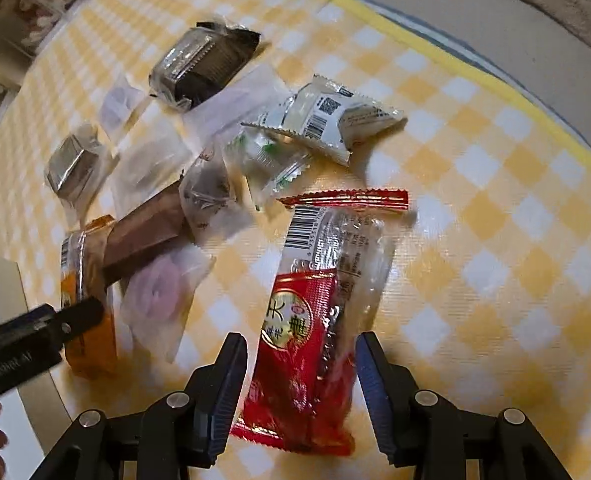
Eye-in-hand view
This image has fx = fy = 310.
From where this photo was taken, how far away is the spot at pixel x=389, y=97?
The spot at pixel x=389, y=97 sits about 6.5 in away.
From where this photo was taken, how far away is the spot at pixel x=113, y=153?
The spot at pixel x=113, y=153 sits about 9.5 in away.
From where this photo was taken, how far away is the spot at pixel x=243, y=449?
The spot at pixel x=243, y=449 sits about 5.6 in away.
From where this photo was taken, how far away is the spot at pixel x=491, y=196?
The spot at pixel x=491, y=196 sits about 5.2 in away.
